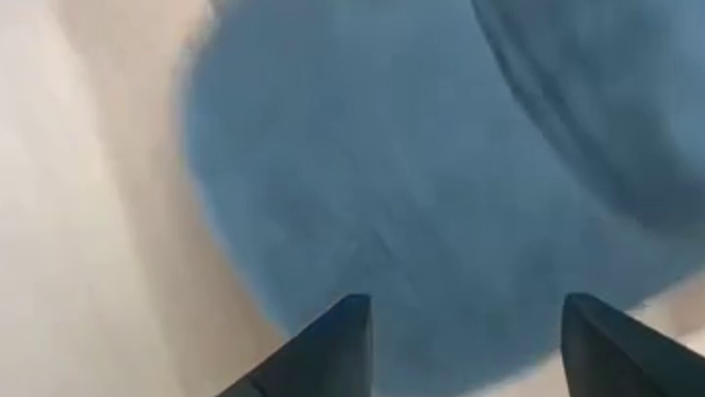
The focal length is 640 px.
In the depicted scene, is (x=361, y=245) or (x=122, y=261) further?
(x=122, y=261)

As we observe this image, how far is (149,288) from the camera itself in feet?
0.565

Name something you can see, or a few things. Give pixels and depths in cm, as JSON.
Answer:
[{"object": "blue hat", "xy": [582, 122], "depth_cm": 13.0}]

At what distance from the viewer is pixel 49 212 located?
17.3 cm

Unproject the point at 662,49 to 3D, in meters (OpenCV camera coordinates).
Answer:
(0.063, -0.031, 0.125)

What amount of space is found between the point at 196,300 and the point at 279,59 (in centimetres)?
6.9

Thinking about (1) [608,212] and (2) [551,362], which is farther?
(2) [551,362]

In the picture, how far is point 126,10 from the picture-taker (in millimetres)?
186

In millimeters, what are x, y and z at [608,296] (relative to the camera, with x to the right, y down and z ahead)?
(58, 22, 139)

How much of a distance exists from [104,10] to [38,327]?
8.7 cm

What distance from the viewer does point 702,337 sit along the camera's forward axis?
0.627 ft

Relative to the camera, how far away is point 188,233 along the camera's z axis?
176 mm

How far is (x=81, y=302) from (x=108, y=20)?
0.077 meters

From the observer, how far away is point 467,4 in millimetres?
135

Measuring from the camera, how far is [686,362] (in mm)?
70

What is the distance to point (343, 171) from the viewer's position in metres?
0.139

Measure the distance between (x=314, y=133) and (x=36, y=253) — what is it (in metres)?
0.083
